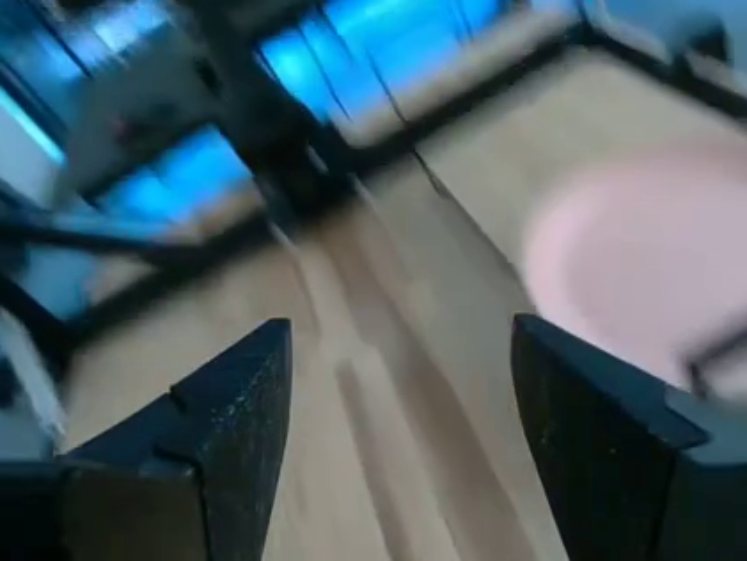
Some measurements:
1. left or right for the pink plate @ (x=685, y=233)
Right.
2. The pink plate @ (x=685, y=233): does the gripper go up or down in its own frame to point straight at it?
Down.
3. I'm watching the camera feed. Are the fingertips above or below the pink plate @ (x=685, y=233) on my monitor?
Below.
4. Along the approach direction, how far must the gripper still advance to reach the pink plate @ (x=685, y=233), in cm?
24.2 centimetres.
